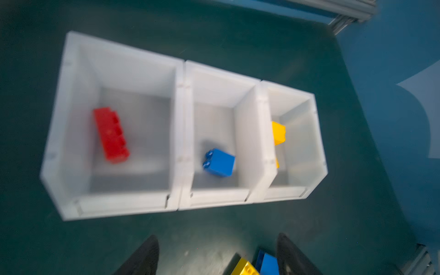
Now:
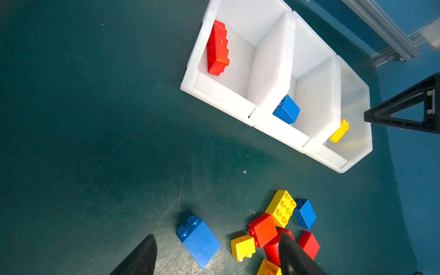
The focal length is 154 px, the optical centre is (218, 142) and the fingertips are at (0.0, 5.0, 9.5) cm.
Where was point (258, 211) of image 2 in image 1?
out of view
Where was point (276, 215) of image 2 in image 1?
out of view
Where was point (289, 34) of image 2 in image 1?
[184, 97]
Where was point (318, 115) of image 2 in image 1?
[254, 161]
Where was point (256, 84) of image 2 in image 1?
[171, 157]
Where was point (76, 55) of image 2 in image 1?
out of view
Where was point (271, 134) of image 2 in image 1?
[203, 206]
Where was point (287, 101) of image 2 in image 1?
[216, 155]
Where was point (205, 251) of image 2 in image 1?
out of view
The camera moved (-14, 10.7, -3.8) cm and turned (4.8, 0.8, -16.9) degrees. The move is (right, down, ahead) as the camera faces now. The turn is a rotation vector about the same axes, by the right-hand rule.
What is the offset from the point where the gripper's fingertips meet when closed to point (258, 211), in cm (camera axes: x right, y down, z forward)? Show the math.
In image 1: out of view, so can't triangulate
Depth ~ 24.8 cm
Right of the camera ~ 6.5 cm
Down from the camera ~ 10.4 cm
From the fingertips = (right, down, depth) - fingertips = (6.5, 10.4, 24.8) - (0.0, 5.0, 9.5) = (6.5, 5.4, 15.3) cm
If I closed now, would that point be between the fingertips? no
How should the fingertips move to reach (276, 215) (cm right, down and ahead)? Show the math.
In image 1: out of view, so can't triangulate
Depth ~ 24.1 cm
Right of the camera ~ 9.1 cm
Down from the camera ~ 10.7 cm
From the fingertips = (right, down, depth) - fingertips = (9.1, 10.7, 24.1) - (0.0, 5.0, 9.5) = (9.1, 5.7, 14.6) cm
If I closed now, would that point be between the fingertips? no
